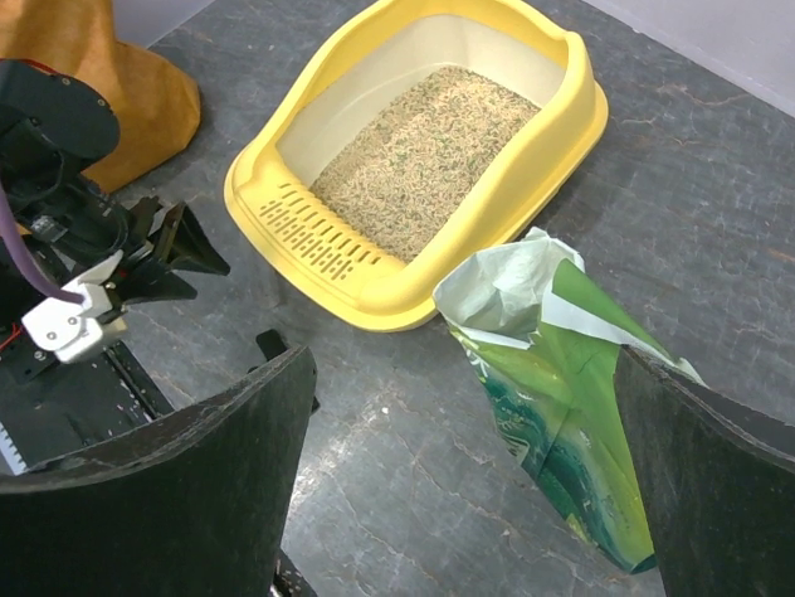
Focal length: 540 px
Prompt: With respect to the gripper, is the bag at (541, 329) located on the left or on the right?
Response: Right

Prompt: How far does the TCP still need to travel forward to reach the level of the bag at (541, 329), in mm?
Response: 81mm

